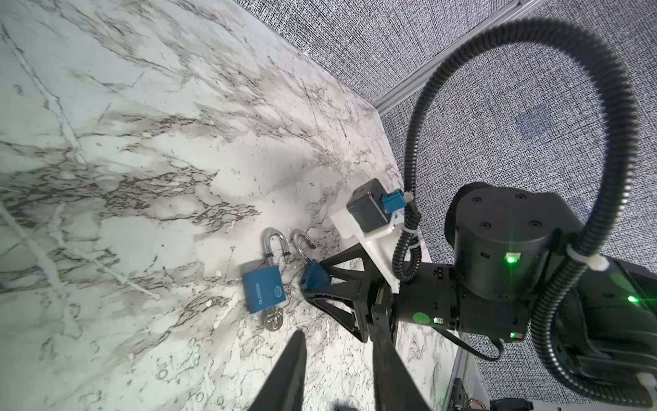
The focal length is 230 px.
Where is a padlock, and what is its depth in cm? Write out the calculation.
Position in the image: (263, 283)
Edges: (242, 275), (281, 280)
Span in the image = √((281 − 242)² + (280 − 275)²) = 39 px
Actual span ≈ 3.8 cm
Distance from the camera = focal length × actual span / span in the image = 230 × 3.8 / 39 = 22.4 cm
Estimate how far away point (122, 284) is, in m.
0.151
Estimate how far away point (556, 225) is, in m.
0.144
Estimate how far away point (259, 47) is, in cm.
36.2
